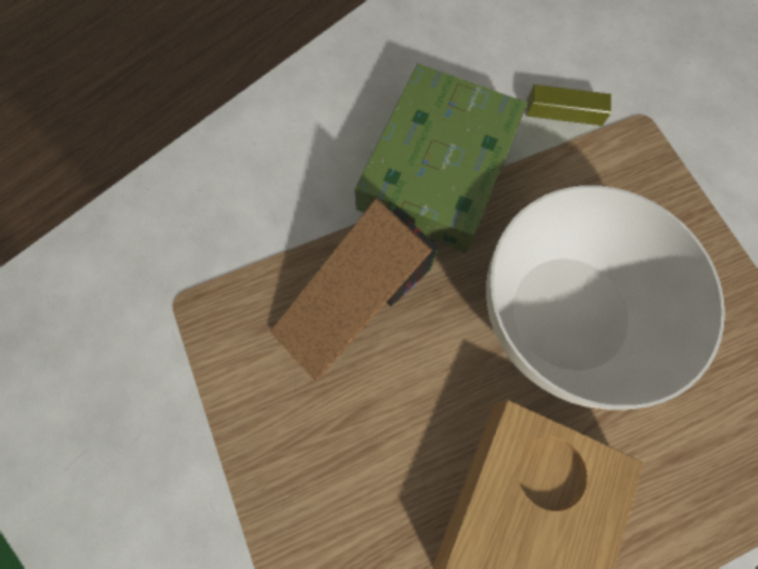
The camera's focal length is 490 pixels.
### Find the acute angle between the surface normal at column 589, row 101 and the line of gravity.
1 degree.

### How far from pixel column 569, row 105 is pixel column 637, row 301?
169 mm.

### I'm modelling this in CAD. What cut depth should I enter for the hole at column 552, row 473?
9 mm.

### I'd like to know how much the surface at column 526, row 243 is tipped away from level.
53 degrees.

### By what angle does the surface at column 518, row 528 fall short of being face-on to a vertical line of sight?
0 degrees.

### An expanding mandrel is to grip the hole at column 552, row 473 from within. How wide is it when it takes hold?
43 mm.

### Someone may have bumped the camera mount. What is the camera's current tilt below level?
72 degrees.

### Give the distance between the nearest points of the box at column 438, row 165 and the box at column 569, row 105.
17 mm.

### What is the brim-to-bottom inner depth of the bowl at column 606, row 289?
58 mm.

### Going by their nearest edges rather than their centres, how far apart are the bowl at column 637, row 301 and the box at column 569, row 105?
105 mm.

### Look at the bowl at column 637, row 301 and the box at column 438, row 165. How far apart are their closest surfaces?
19 mm.

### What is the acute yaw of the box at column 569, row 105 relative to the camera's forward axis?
85 degrees.

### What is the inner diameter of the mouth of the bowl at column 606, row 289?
142 mm.

